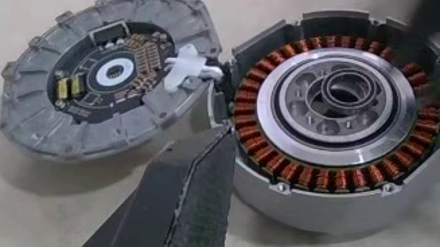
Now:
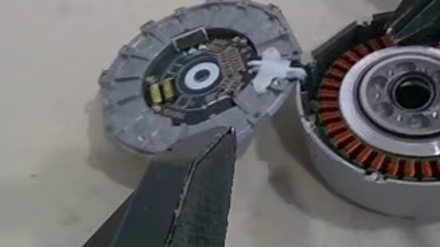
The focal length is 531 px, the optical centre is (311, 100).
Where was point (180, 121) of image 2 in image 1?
[82, 119]
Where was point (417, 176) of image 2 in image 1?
[330, 187]
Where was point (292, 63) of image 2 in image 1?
[208, 61]
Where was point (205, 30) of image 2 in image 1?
[125, 23]
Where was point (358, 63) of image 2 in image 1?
[282, 64]
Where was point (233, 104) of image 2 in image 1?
[141, 102]
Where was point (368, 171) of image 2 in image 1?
[275, 180]
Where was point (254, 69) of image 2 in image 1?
[169, 66]
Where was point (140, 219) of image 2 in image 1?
on the gripper
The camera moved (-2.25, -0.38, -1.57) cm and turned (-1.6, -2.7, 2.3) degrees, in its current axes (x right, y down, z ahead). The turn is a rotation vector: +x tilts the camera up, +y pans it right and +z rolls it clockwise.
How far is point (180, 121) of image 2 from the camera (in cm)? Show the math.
Same point in image 1: (82, 119)
Lens distortion: small
With the camera's turn undone = (82, 119) rotated by (1.6, 2.7, -2.3) degrees = (112, 112)
Parallax in x = 112 - 180 = -68 px
Pixels from centre = 112 - 311 = -199 px
Depth = (focal length · move right - pixels from centre · move ahead) / parallax = (531 · (-2.25) - (-199) · (-1.57)) / (-68) = (-1194.75 - 312.43) / (-68) = -1507.18 / (-68) = 22.2 cm
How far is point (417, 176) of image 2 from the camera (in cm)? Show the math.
Same point in image 1: (330, 187)
Lens distortion: small
With the camera's turn undone = (330, 187) rotated by (1.6, 2.7, -2.3) degrees = (358, 171)
Parallax in x = 358 - 417 = -59 px
Pixels from centre = 358 - 311 = 47 px
Depth = (focal length · move right - pixels from centre · move ahead) / parallax = (531 · (-2.25) - 47 · (-1.57)) / (-59) = (-1194.75 - (-73.79)) / (-59) = -1120.96 / (-59) = 19.0 cm
